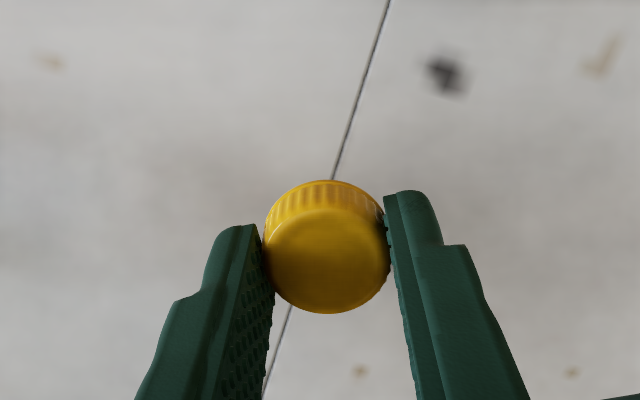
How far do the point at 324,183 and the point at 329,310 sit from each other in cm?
3.1

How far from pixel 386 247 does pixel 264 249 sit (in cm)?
2.8

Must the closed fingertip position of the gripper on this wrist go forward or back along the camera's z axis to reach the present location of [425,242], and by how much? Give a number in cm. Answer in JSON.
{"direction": "back", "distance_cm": 3.1}

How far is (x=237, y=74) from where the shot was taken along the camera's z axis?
7.83 inches

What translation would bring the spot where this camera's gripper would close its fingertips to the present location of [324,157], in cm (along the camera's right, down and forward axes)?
(0.0, -2.5, 5.9)

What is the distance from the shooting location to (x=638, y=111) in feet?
0.669

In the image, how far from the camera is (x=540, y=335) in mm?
243

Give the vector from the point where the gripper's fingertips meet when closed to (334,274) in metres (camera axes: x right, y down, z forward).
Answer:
(0.002, 0.007, -0.009)

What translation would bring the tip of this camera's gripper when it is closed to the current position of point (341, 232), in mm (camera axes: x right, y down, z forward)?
(3, -3, -14)

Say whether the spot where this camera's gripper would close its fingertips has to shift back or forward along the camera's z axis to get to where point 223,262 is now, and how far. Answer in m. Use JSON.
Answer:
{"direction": "back", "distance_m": 0.019}

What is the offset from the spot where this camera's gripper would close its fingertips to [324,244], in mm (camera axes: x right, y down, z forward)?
(-1, -1, -12)

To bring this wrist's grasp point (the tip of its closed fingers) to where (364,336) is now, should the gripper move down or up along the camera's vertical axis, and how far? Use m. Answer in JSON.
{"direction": "down", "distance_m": 0.044}

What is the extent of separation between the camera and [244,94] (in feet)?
0.662

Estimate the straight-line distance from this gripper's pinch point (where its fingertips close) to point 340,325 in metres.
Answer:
0.097

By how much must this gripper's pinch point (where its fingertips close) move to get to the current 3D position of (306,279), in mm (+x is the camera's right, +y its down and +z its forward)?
(-5, 8, -8)

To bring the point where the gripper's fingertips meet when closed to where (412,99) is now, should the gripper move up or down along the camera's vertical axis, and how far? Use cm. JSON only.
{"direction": "up", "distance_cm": 4.4}

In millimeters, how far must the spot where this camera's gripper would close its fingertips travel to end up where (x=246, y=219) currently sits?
75

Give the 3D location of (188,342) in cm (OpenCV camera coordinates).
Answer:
(-2.3, 2.5, 10.9)

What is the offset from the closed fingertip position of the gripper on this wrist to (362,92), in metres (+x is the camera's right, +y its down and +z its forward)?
(0.012, -0.046, 0.049)

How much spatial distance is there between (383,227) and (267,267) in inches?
1.13
